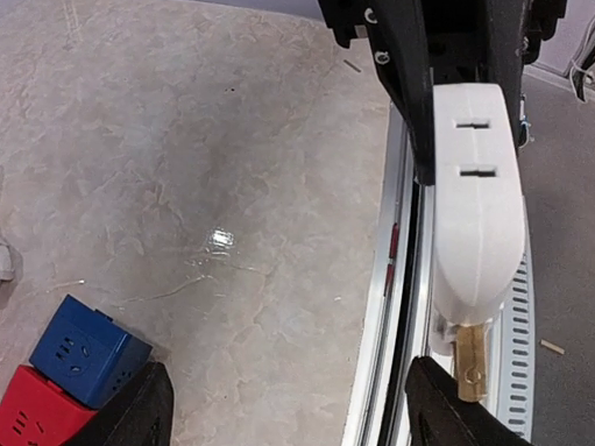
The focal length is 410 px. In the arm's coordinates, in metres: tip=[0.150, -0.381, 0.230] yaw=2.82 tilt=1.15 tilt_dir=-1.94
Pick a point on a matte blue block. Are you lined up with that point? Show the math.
Matte blue block: at (84, 353)
Spot straight below the gripper: (259, 436)
Error right in the image: about -0.118 m
Error up in the image: about 0.040 m
Image right, in the arm's axes = (cos(yaw), sin(yaw)) = (cos(2.82), sin(2.82)) = (-0.949, 0.316)
Image up, in the arm's axes = (-sin(yaw), cos(yaw)) = (-0.316, -0.949)
Move = error right * image right + error up * image up = -0.118 * (-0.949, 0.316) + 0.040 * (-0.316, -0.949) = (0.099, -0.075) m
New position = tip + move = (0.150, -0.381) + (0.099, -0.075) = (0.249, -0.456) m
Length of the move = sqrt(0.099^2 + (-0.075)^2) = 0.124 m
Lined up (within 0.02 m)? 0.124 >= 0.02, so no
